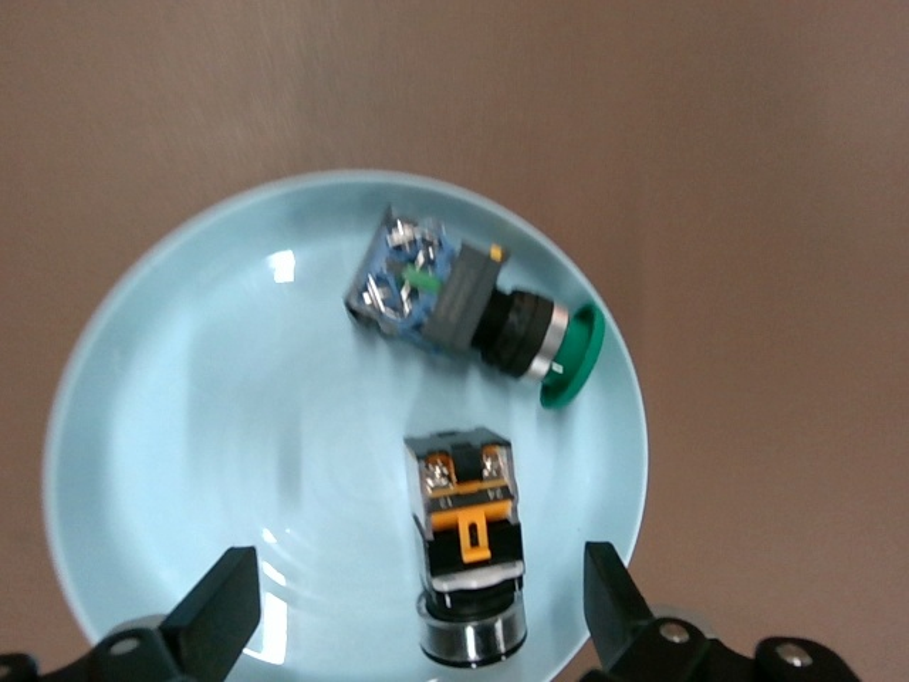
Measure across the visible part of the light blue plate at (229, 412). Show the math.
True span ≈ 18.3 cm
Edges: (50, 426), (644, 426)
Span in the image = 644 - 50 = 594 px
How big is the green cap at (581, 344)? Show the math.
True span ≈ 3.5 cm
Edges: (552, 409), (597, 309)
Span in the image = √((597 - 552)² + (409 - 309)²) = 110 px
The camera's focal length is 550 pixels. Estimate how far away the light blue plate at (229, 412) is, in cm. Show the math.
Depth = focal length · true span / span in the image = 550 · 18.3 / 594 = 16.9 cm
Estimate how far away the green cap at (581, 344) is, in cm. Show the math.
Depth = focal length · true span / span in the image = 550 · 3.5 / 110 = 17.5 cm
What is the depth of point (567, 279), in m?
0.18
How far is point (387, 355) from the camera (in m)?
0.19
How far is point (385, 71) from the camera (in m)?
0.19
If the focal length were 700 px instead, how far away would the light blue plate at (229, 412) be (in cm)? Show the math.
Depth = focal length · true span / span in the image = 700 · 18.3 / 594 = 21.6 cm
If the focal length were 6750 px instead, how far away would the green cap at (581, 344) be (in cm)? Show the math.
Depth = focal length · true span / span in the image = 6750 · 3.5 / 110 = 214.8 cm
